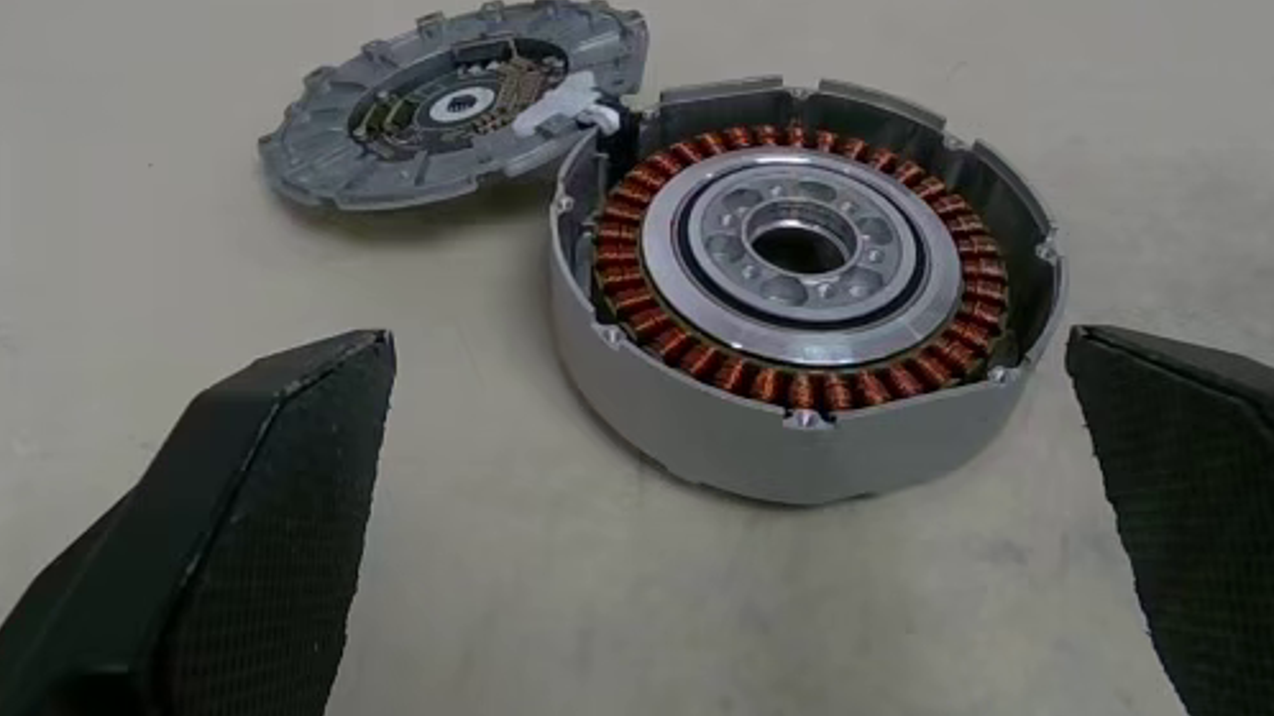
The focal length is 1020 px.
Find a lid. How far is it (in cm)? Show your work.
Pixel: (461, 101)
Opposite edges: (264, 165), (645, 39)
Size in the image = √((645 - 264)² + (165 - 39)²) = 401 px
Actual size ≈ 8.9 cm
Distance = focal length · actual size / size in the image = 1020 · 8.9 / 401 = 22.6 cm
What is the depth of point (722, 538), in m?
0.17
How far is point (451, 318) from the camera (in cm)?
20.8
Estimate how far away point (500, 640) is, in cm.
15.6
